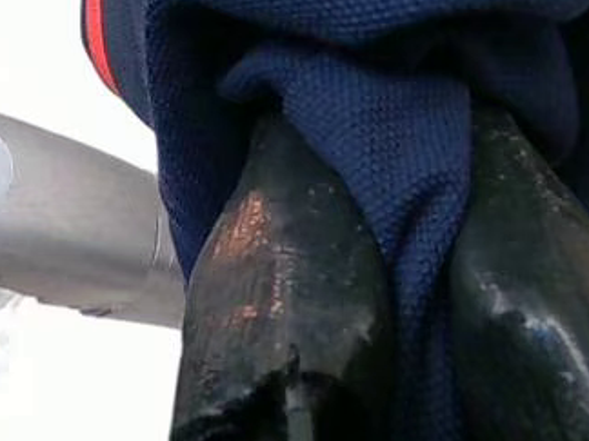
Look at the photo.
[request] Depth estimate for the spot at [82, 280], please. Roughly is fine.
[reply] Roughly 14 in from the viewpoint.
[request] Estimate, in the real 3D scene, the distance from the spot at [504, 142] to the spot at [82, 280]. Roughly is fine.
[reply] Estimated: 13 in.
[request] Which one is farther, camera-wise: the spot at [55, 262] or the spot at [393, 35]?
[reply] The spot at [55, 262] is farther.
